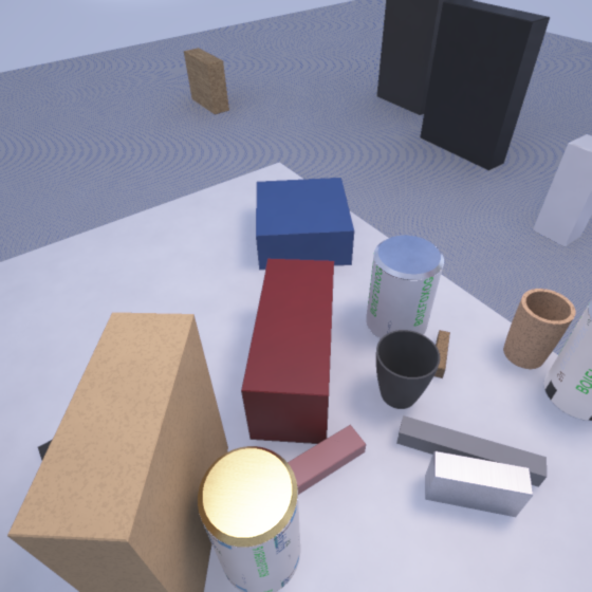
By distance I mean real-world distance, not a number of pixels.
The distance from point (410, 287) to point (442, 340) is 3.6 in.
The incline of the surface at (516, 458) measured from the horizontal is 0 deg.
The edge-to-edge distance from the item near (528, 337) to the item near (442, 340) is 2.4 in.
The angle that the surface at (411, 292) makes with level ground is 90 deg.
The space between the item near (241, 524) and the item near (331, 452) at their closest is 0.9 in.
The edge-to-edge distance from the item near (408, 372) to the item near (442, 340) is 0.8 in.
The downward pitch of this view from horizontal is 44 deg.
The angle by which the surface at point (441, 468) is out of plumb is 89 deg.
